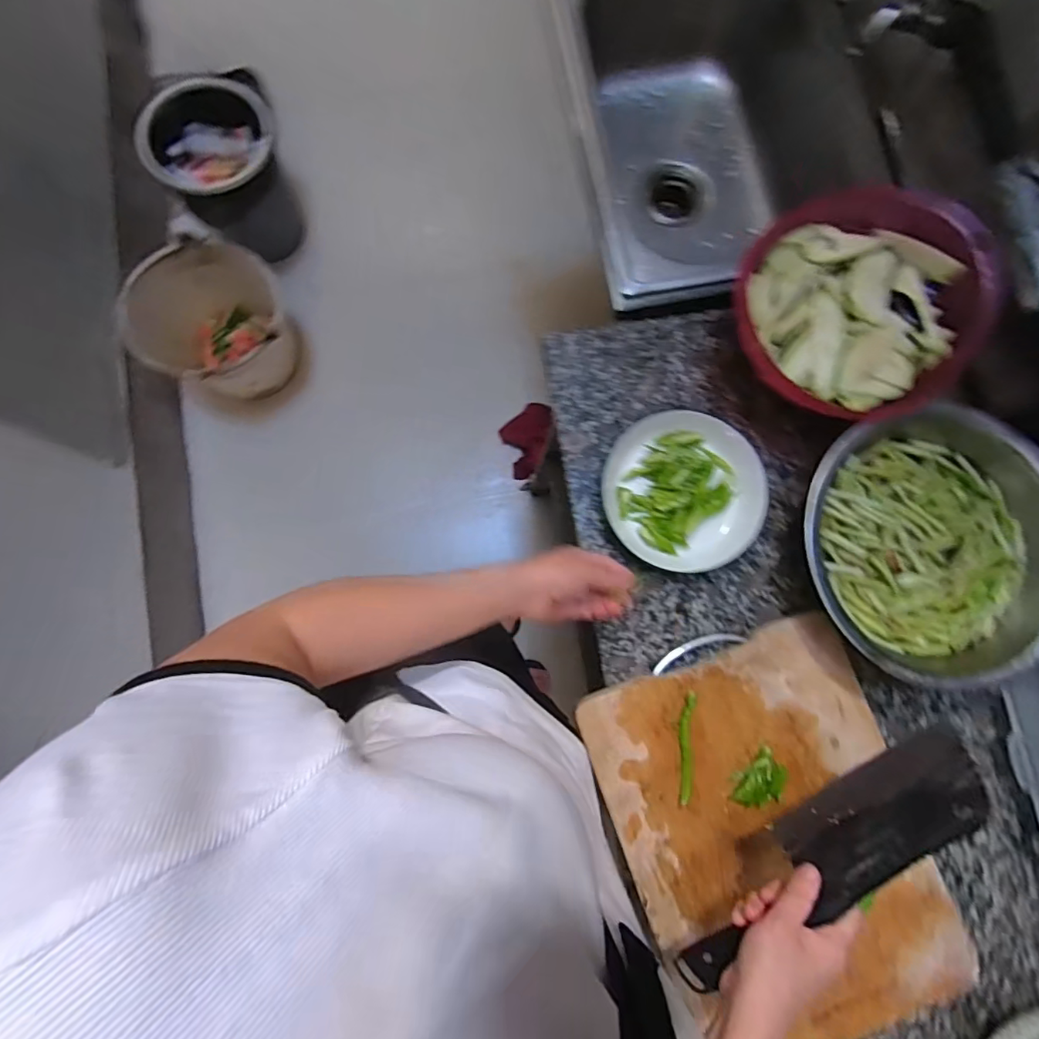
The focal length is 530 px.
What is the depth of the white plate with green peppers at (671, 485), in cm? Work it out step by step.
Endpoints: (601, 493), (769, 493)
Physical size ~ 18.3 cm
Apparent size = 769 - 601 = 168 px
Depth = focal length * physical size / apparent size = 530 * 18.3 / 168 = 57.7 cm
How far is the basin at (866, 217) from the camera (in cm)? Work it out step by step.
Endpoints: (733, 302), (1002, 302)
Physical size ~ 28.6 cm
Apparent size = 1002 - 733 = 269 px
Depth = focal length * physical size / apparent size = 530 * 28.6 / 269 = 56.3 cm
